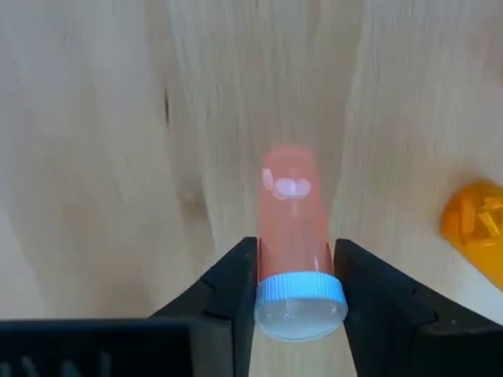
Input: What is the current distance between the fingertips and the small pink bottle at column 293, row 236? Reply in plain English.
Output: Something like 0.6 inches.
